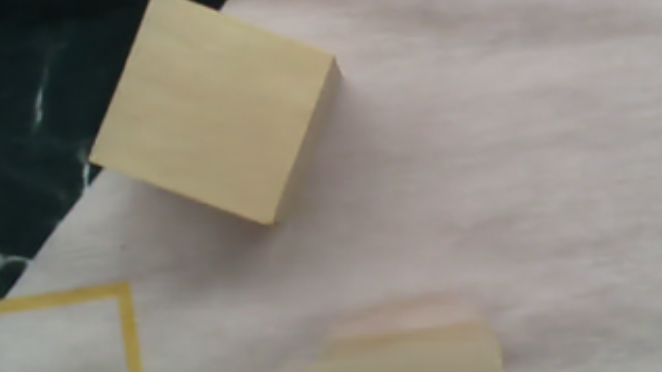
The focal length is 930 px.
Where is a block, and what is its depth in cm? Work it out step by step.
Location: (225, 88)
Endpoints: (124, 75), (311, 145)
Size in the image = √((311 - 124)² + (145 - 75)²) = 200 px
True size ≈ 6.2 cm
Distance = focal length · true size / size in the image = 930 · 6.2 / 200 = 28.8 cm
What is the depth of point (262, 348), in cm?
35.1
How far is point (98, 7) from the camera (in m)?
0.350
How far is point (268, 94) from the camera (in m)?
0.295
